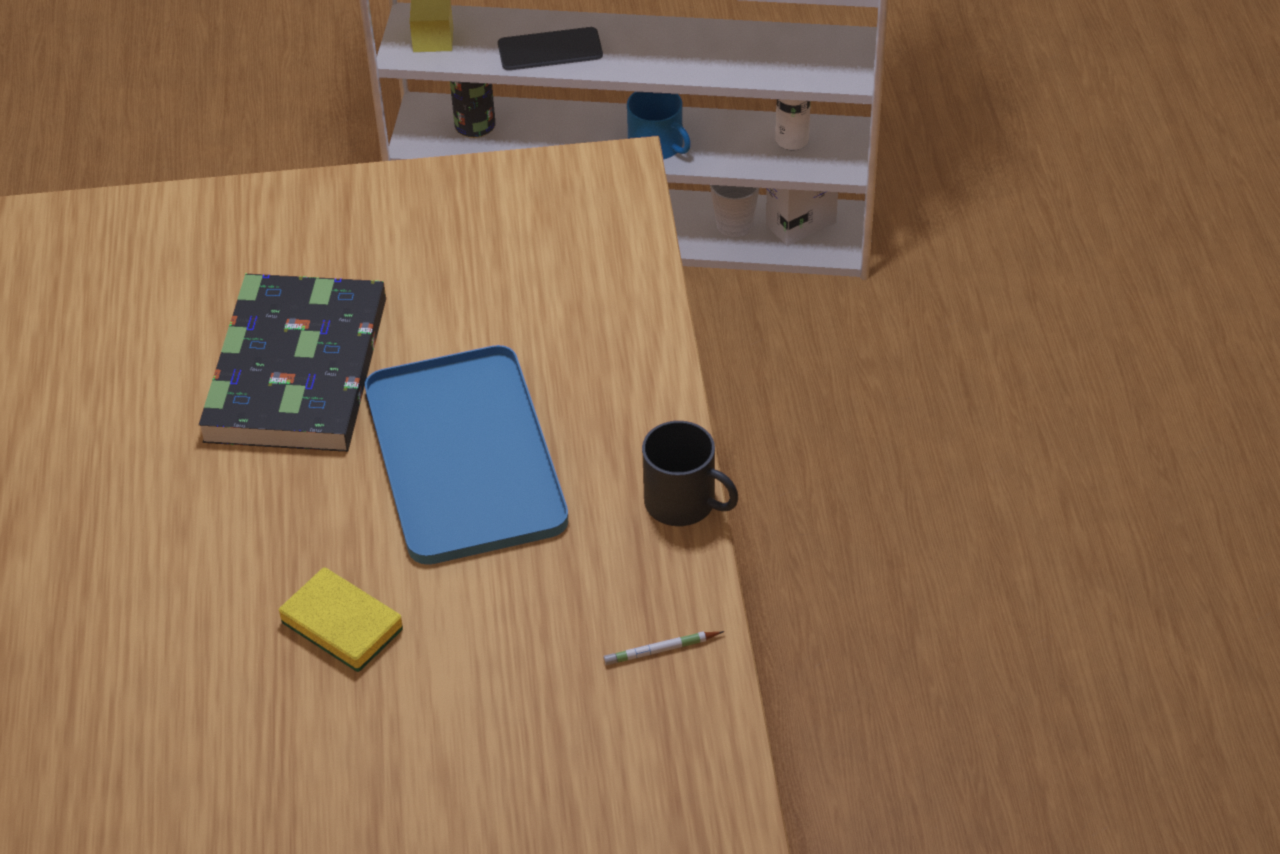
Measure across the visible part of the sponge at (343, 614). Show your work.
True span ~ 7.8 cm
Edges: (321, 648), (360, 589)
Span in the image = sqrt((360 - 321)**2 + (648 - 589)**2) = 71 px
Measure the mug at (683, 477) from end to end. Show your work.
True span ~ 11.3 cm
Edges: (664, 423), (699, 520)
Span in the image = sqrt((699 - 664)**2 + (520 - 423)**2) = 103 px
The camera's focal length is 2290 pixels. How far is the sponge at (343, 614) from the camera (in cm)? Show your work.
Depth = focal length * true span / span in the image = 2290 * 7.8 / 71 = 251.6 cm
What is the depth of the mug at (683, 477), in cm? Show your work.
Depth = focal length * true span / span in the image = 2290 * 11.3 / 103 = 251.2 cm
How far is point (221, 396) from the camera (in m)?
2.624
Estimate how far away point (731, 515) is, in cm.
336.4
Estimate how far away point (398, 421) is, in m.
2.629
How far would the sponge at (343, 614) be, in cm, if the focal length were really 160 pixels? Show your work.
Depth = focal length * true span / span in the image = 160 * 7.8 / 71 = 17.6 cm
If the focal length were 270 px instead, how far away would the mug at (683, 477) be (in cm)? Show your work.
Depth = focal length * true span / span in the image = 270 * 11.3 / 103 = 29.6 cm
